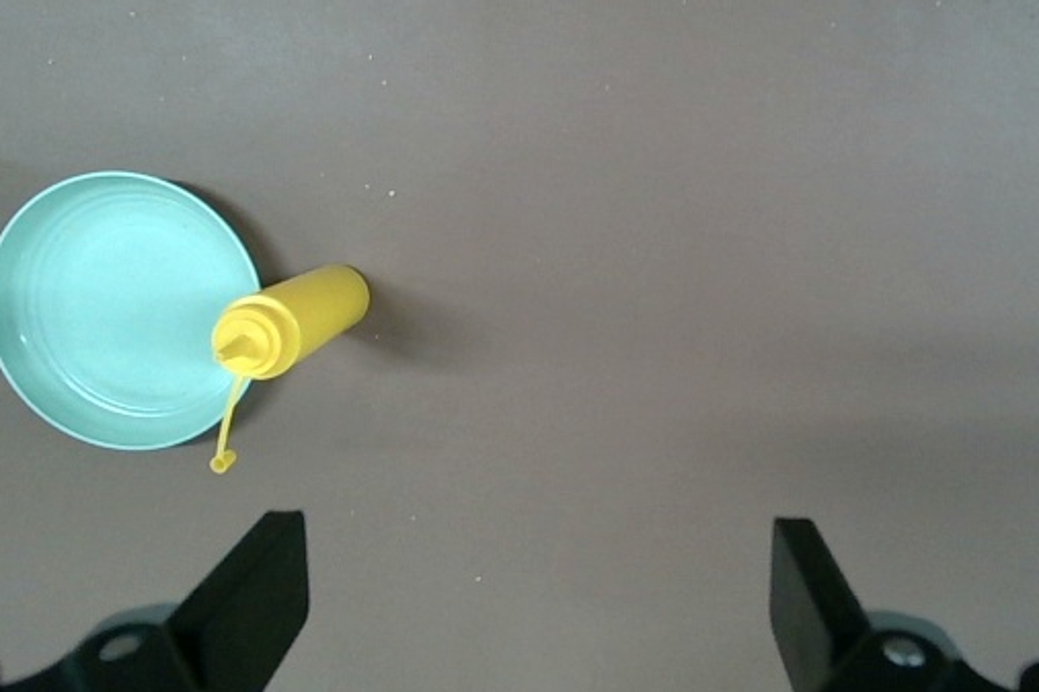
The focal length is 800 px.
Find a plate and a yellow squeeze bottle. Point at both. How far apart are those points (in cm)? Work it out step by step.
Plate: at (116, 267), depth ≈ 57.0 cm
Yellow squeeze bottle: at (276, 325), depth ≈ 43.7 cm
Gap in the image plane ≈ 17.3 cm
Depth gap = 57.0 − 43.7 = 13.3 cm
Distance = √(gap in the image plane² + depth gap²) = √(17.3² + 13.3²) = 21.8 cm
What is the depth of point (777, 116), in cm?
54.9
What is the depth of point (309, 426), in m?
0.584
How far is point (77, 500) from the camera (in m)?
0.596
